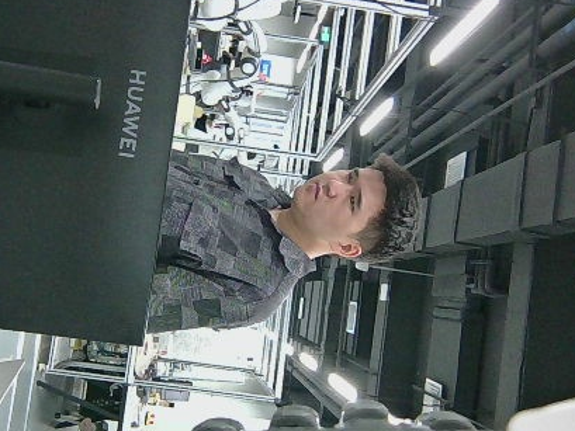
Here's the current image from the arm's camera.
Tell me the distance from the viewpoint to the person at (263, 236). The person at (263, 236) is at a depth of 1.294 metres.
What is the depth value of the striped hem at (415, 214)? I don't see a striped hem.
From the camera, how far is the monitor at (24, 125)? Along the camera's viewing axis, the monitor at (24, 125) is 0.765 metres out.
